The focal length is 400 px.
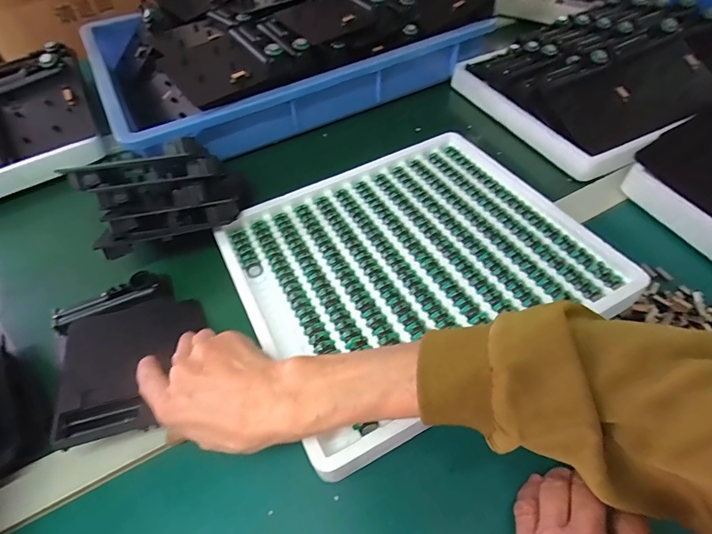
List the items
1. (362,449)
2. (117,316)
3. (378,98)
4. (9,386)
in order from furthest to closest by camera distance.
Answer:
(378,98)
(117,316)
(9,386)
(362,449)

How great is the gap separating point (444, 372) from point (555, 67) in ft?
1.66

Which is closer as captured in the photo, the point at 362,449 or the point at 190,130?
the point at 362,449

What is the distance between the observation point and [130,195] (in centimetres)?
41.6

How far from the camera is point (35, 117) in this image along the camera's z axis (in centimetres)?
53.9

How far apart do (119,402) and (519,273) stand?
0.36 m

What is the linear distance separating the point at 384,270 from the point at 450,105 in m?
0.41

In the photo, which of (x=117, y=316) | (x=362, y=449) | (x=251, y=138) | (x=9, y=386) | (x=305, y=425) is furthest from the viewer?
(x=251, y=138)

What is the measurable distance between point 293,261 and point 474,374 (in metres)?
0.23

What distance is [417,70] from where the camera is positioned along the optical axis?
23.58 inches

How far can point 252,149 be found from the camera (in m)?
0.54

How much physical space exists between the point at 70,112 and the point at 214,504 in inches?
21.19

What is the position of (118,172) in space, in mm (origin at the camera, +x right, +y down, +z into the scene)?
(-240, -95, 402)

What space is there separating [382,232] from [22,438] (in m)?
0.35

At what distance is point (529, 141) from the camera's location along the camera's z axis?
0.54 m

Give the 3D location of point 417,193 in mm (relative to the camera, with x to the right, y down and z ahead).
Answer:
(71, -84, 453)

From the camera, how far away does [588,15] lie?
0.65 m

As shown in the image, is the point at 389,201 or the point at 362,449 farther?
the point at 389,201

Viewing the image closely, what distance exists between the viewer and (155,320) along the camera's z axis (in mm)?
384

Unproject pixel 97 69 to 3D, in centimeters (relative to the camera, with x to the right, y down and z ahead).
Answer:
(-36.0, -27.5, 55.5)

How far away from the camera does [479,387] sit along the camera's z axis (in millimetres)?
211

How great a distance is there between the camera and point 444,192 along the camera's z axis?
44.7 centimetres

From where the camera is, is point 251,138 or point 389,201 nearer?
point 389,201
